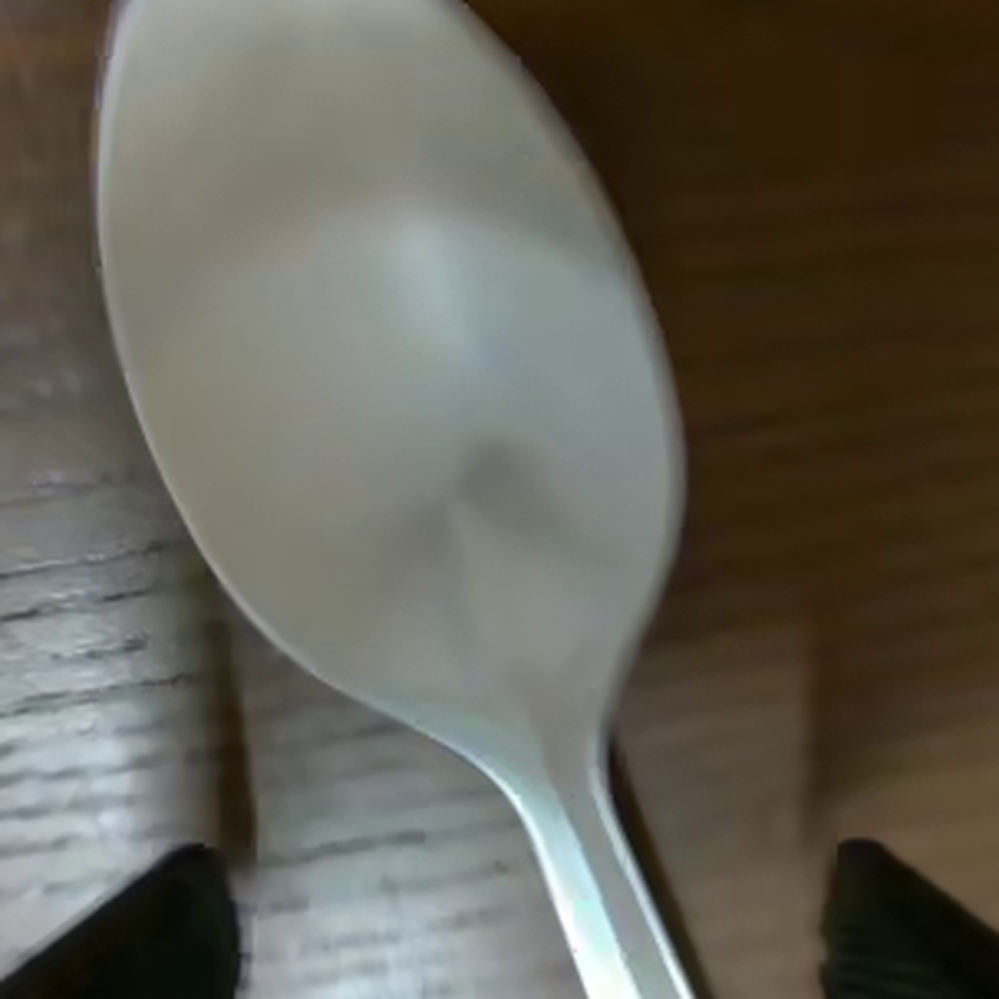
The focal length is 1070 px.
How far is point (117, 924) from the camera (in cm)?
7.8
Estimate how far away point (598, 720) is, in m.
0.098
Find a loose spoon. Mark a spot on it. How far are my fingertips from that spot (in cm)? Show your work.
Where the fingertips would meet: pixel (509, 932), depth ~ 9.5 cm
Loose spoon: pixel (390, 380), depth ~ 8.4 cm
Ahead = object depth - fingertip depth = 8.4 - 9.5 = -1.1 cm
Right of the fingertips ~ -0.9 cm
Down from the fingertips ~ -4.7 cm
Straight-line distance = sqrt(ahead**2 + right**2 + down**2) = sqrt((-1.1)**2 + (-0.9)**2 + (-4.7)**2) = 4.9 cm
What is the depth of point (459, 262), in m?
0.081
